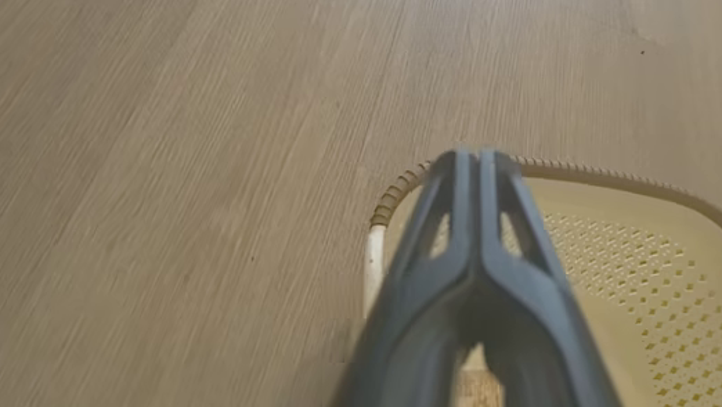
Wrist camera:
Compute the norm of the vector from point <631, 65> to point <60, 402>. In cm, please. Reply in plain English. -> Around 63.8 cm.
Relative to the camera, is point <255, 126> nearer than point <60, 402>? Reply YES or NO. -> NO
So how far away from us is point <580, 263> in this picture in cm? Reply in plain English. -> 52.0 cm.
Guess how far point <107, 21> is from the lens. In cm, please. Reply in plain English. -> Roughly 63.7 cm from the viewpoint.
Am I right that point <631, 65> is closer to the camera than point <327, 226>, or not? Reply YES or NO. -> NO
Guess how far point <551, 85> is from the lens. In cm, please. Reply in plain English. -> Somewhere near 71.2 cm.
